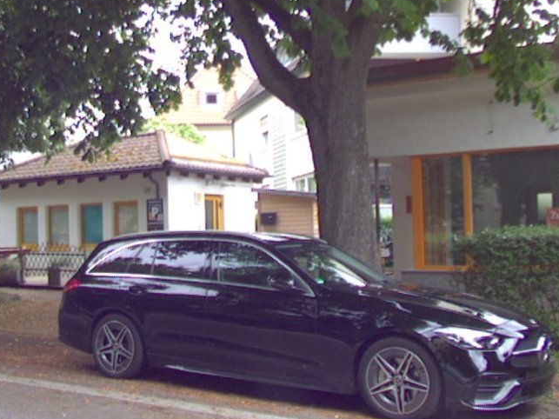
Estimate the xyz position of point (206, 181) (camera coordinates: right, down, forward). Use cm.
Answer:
(-192, -72, 2234)

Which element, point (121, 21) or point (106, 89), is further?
point (106, 89)

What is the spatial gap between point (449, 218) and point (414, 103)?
8.47 feet

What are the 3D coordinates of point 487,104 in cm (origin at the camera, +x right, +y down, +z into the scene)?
(329, -167, 1500)

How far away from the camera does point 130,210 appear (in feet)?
70.8

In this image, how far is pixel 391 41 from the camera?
11.4m

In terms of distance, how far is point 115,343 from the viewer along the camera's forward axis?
8346mm

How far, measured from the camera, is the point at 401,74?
14.9 meters

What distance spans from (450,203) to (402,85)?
9.54 feet

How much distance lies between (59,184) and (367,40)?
1381cm

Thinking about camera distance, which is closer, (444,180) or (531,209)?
(444,180)

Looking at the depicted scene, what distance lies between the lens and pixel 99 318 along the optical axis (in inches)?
330

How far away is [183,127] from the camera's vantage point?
1918 inches

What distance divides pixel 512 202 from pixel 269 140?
1642 centimetres

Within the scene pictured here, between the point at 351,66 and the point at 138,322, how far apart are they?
4.07 m

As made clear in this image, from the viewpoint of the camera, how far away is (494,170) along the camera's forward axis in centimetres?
1982

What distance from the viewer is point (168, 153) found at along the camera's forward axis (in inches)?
836

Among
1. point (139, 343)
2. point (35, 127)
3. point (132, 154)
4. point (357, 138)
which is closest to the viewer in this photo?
point (139, 343)

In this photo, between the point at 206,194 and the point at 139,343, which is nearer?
the point at 139,343

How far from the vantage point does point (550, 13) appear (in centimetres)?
978

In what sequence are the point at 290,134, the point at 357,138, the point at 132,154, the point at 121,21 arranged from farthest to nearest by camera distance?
the point at 290,134 > the point at 132,154 > the point at 121,21 > the point at 357,138

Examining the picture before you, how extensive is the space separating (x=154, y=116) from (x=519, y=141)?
645 cm

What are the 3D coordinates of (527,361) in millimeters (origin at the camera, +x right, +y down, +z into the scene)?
(1801, 1103, 6928)
